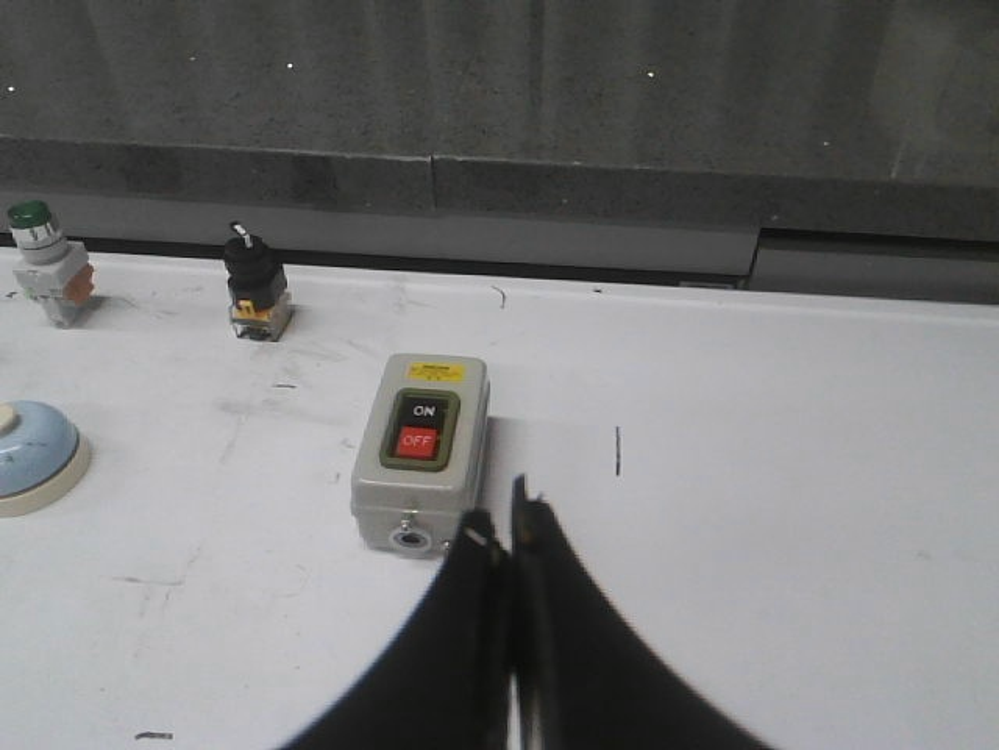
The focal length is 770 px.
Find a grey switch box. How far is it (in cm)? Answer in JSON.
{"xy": [422, 469], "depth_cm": 35.9}
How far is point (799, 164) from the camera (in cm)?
49.8
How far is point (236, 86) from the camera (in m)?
0.60
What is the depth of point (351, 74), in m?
0.62
